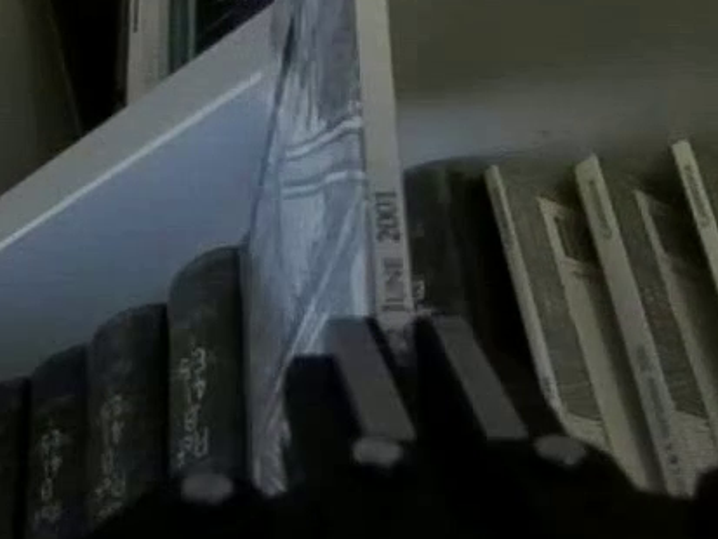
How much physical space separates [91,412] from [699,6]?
28.1 centimetres

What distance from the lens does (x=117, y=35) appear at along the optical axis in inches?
29.03

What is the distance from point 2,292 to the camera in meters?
0.464

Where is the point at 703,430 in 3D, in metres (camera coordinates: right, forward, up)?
(0.093, 0.348, -0.045)

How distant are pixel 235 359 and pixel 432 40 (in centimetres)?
14.1

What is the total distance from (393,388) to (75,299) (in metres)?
0.348

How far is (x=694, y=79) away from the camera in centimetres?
37.1

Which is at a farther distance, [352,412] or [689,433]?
[689,433]

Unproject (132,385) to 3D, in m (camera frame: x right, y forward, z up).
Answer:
(-0.090, 0.465, -0.046)

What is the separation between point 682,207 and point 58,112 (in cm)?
49.2

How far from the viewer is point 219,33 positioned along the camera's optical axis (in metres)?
0.592

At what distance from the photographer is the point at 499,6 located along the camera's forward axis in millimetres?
332

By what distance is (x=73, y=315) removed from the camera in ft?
1.585

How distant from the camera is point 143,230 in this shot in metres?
0.427

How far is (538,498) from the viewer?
0.404 feet

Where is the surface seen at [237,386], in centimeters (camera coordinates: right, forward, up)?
(-4.4, 41.8, -4.1)

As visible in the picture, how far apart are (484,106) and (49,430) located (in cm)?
24.6

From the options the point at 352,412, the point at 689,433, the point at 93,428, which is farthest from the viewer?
the point at 93,428

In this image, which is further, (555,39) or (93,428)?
(93,428)

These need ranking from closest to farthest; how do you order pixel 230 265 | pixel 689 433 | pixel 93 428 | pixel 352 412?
1. pixel 352 412
2. pixel 689 433
3. pixel 230 265
4. pixel 93 428

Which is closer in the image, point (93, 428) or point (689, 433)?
point (689, 433)

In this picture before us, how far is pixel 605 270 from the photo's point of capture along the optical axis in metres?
0.380

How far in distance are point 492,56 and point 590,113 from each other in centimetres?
4.5
